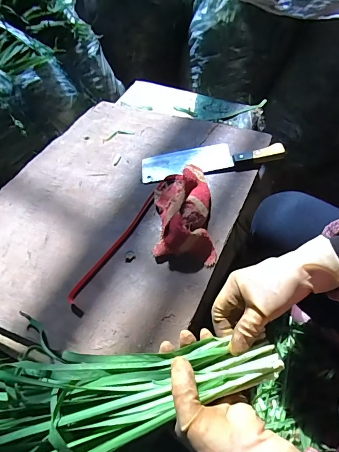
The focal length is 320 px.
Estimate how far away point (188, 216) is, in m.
0.515
